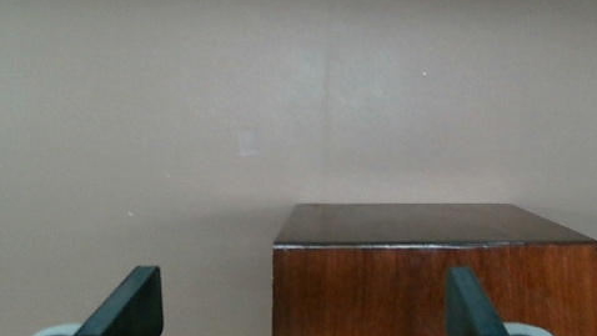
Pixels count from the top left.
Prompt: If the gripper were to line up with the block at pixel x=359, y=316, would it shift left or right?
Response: right

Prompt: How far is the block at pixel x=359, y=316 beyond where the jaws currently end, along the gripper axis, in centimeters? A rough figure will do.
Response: 20 cm

